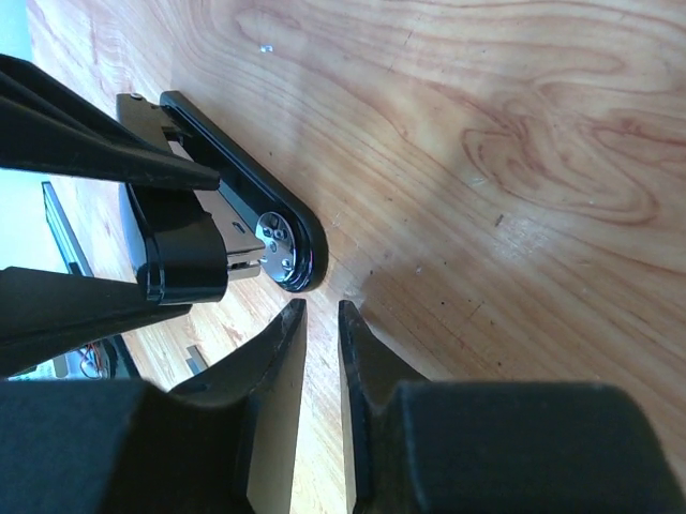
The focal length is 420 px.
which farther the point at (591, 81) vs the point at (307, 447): point at (307, 447)
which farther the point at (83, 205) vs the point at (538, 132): point at (83, 205)
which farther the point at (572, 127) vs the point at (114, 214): point at (114, 214)
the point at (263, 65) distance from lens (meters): 0.169
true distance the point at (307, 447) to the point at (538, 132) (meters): 0.169
